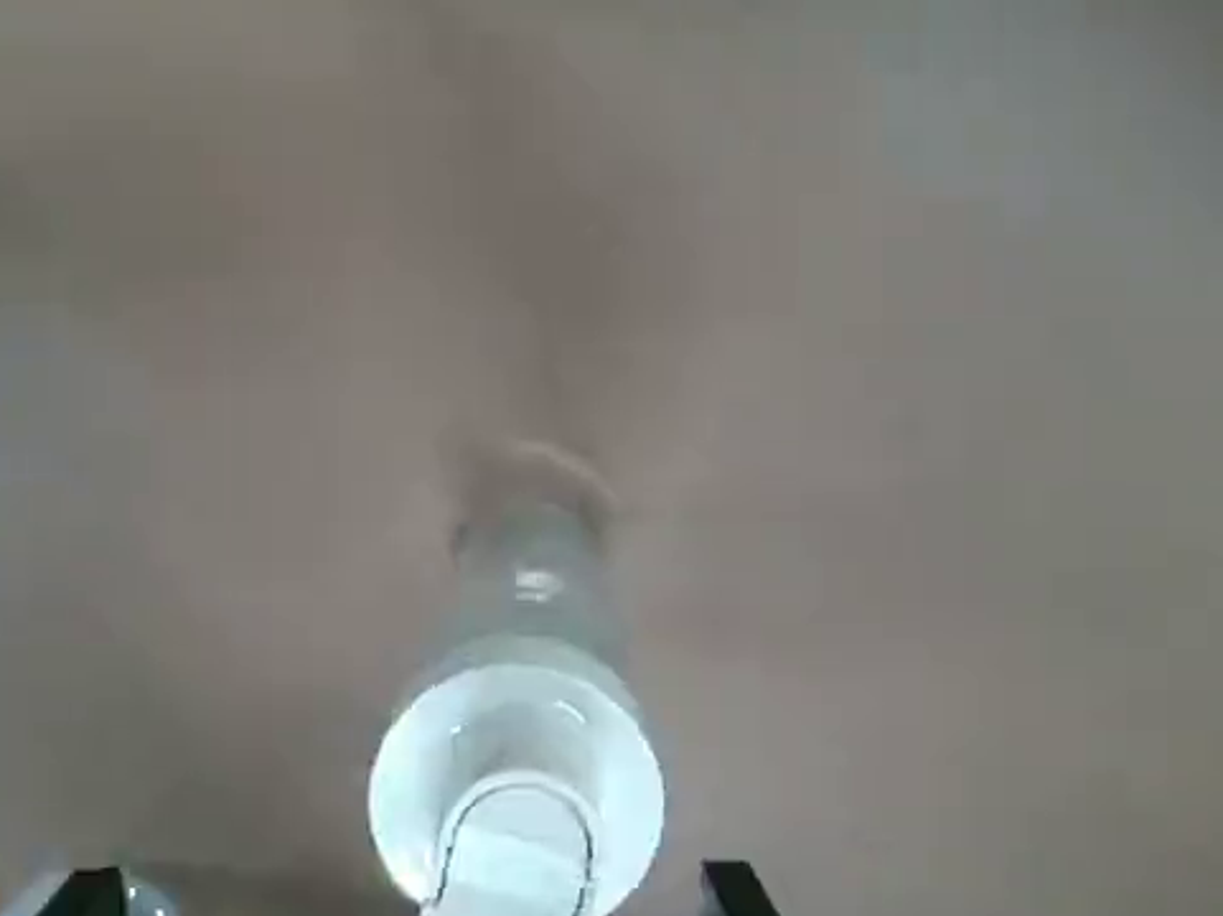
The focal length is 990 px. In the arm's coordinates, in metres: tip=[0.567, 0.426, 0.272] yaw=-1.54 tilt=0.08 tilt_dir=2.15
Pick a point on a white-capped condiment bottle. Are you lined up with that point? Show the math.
White-capped condiment bottle: at (517, 790)
Spot straight below the gripper: (436, 823)
Error right in the image ~ 0.014 m
Error up in the image ~ 0.007 m
Image right, in the arm's axes = (cos(yaw), sin(yaw)) = (cos(-1.54), sin(-1.54)) = (0.031, -1.000)
Image up, in the arm's axes = (-sin(yaw), cos(yaw)) = (1.000, 0.031)
Move = error right * image right + error up * image up = 0.014 * (0.031, -1.000) + 0.007 * (1.000, 0.031) = (0.007, -0.014) m
New position = tip + move = (0.567, 0.426) + (0.007, -0.014) = (0.574, 0.412) m
Length of the move = sqrt(0.007**2 + (-0.014)**2) = 0.016 m
Lined up (within 0.02 m)? 0.016 < 0.02, so yes
